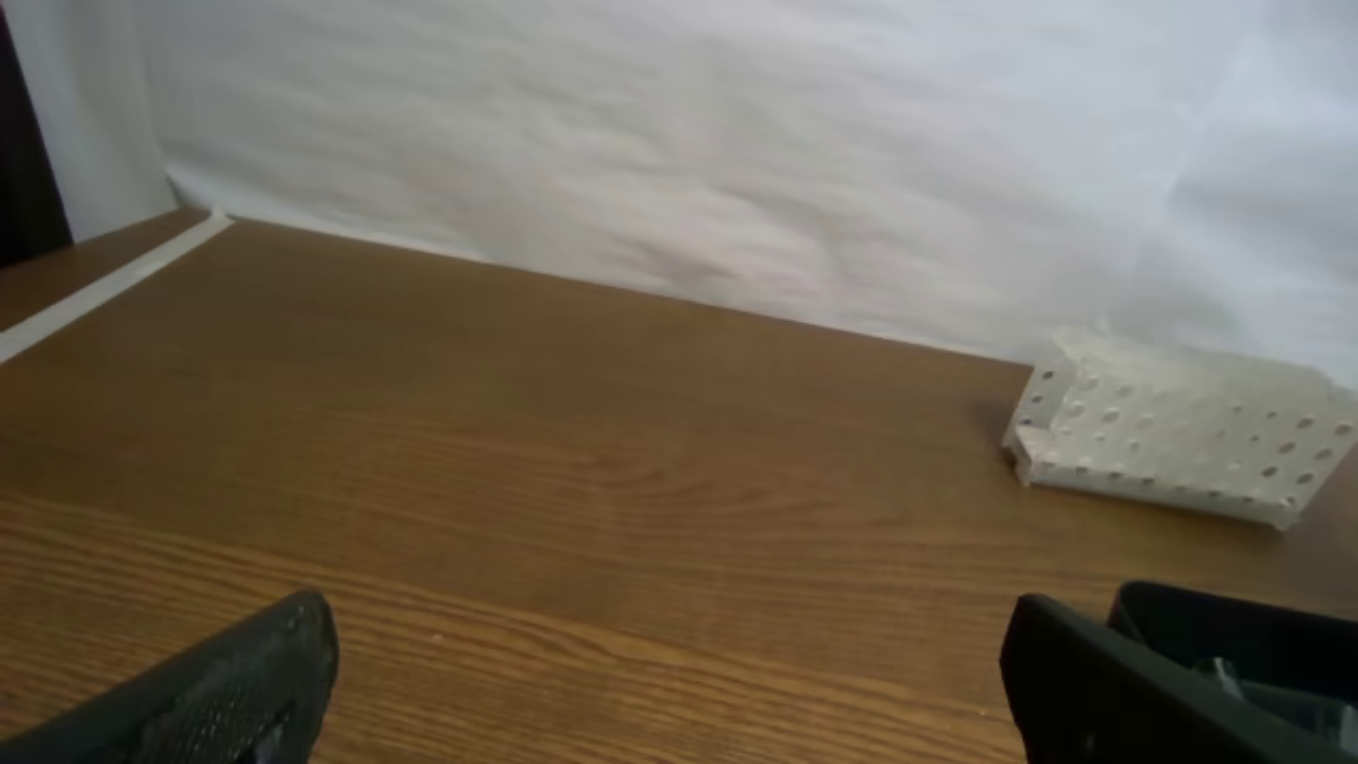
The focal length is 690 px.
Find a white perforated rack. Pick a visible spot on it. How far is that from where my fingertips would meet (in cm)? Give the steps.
Where the fingertips would meet: pixel (666, 637), depth ≈ 9.7 cm
White perforated rack: pixel (1168, 425), depth ≈ 42.6 cm
Ahead = object depth − fingertip depth = 42.6 − 9.7 = 32.9 cm
Right of the fingertips ≈ 31.4 cm
Down from the fingertips ≈ -1.0 cm
Total distance = √(ahead² + right² + down²) = √(32.9² + 31.4² + (-1.0)²) = 45.5 cm
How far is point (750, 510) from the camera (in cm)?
39.2
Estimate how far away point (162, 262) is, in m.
0.559
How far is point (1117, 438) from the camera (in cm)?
43.5
